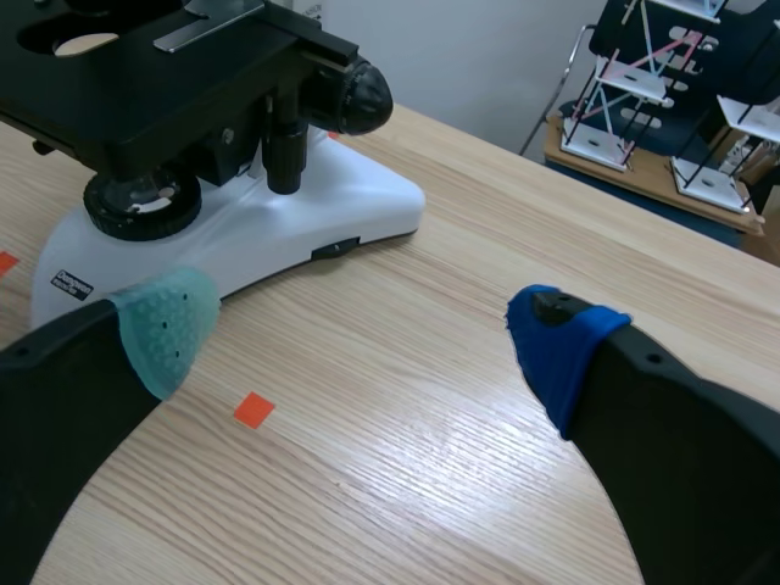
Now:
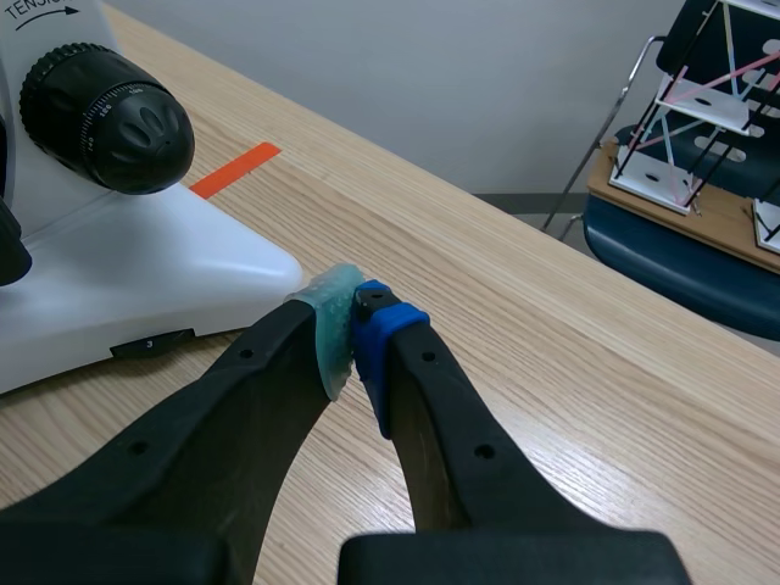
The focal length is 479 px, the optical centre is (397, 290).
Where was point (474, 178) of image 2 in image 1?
hidden
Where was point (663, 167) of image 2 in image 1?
[601, 134]
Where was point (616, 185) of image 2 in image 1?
[566, 151]
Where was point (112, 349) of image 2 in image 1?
[313, 252]
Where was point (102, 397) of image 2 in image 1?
[305, 289]
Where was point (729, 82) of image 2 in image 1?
[648, 62]
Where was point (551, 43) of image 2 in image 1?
[499, 31]
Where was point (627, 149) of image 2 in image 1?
[571, 120]
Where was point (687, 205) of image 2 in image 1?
[624, 163]
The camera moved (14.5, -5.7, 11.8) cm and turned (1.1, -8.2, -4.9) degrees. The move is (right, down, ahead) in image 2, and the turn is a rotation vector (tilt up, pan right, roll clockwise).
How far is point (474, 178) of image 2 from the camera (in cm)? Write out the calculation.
Same point in image 1: hidden, so can't triangulate
Estimated depth ≈ 135.7 cm
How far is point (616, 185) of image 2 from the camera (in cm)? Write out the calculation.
Same point in image 1: (566, 151)
Lens distortion: small
Without the rotation = (566, 151) rotated by (-1.1, 8.2, 4.9) degrees = (658, 171)
Parallax in x = 658 - 616 = 42 px
Pixels from centre = 658 - 397 = 261 px
Depth = (focal length · move right - pixels from centre · move ahead) / parallax = (479 · 14.5 - 261 · 11.8) / 42 = (6945.5 - 3079.8) / 42 = 3865.7 / 42 = 92.0 cm
